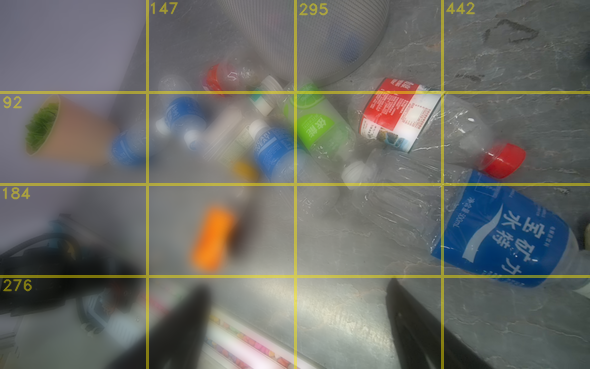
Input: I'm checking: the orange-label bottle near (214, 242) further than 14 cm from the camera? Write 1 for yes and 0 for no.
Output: 1
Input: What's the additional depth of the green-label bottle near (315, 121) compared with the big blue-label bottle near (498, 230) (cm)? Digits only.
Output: 8.2
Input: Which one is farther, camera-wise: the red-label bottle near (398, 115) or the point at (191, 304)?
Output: red-label bottle near (398, 115)
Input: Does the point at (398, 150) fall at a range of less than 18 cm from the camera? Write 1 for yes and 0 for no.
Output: 0
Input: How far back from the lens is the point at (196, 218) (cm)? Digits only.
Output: 37.6
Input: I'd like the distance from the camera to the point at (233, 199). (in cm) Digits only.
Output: 30.2
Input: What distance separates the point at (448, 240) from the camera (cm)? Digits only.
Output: 19.5
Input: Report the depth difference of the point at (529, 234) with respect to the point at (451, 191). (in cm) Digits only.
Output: -4.3
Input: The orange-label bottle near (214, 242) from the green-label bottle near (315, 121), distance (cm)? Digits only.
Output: 20.0
